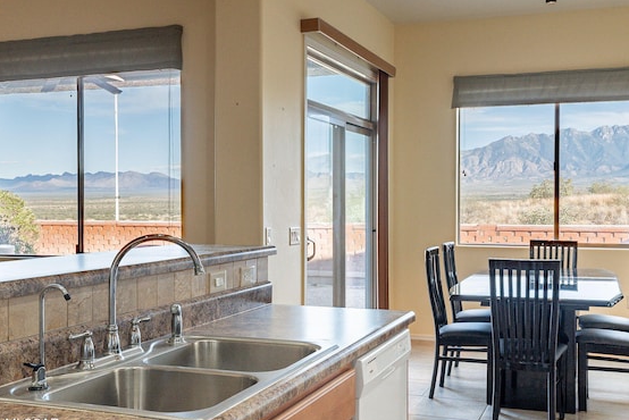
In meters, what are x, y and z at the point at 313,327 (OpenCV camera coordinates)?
(0.00, 0.40, 2.48)

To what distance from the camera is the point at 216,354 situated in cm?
233

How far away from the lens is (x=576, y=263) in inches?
218

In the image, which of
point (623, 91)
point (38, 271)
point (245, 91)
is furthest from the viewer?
point (623, 91)

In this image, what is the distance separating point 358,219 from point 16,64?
2.73 m

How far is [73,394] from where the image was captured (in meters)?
1.76

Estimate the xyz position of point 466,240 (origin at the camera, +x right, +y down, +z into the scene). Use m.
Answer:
(1.33, 0.26, 6.32)

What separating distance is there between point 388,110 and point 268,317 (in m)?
3.79

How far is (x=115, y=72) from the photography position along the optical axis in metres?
4.65

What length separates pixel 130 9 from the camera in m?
4.59

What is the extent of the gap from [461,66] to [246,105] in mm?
2953

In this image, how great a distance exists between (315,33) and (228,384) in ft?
10.1

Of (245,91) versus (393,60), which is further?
(393,60)

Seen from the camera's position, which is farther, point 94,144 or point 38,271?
point 94,144

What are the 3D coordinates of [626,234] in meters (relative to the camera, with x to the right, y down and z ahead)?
(2.56, 0.20, 5.92)

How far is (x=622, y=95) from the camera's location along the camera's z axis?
19.0 ft

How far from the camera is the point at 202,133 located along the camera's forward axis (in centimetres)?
439

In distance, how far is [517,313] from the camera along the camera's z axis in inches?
155

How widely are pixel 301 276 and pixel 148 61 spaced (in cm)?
164

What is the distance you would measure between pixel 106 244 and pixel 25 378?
3219 millimetres

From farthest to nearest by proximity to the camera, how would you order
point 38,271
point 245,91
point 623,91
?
point 623,91
point 245,91
point 38,271

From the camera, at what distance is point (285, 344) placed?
7.42 feet

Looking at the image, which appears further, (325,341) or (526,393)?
(526,393)
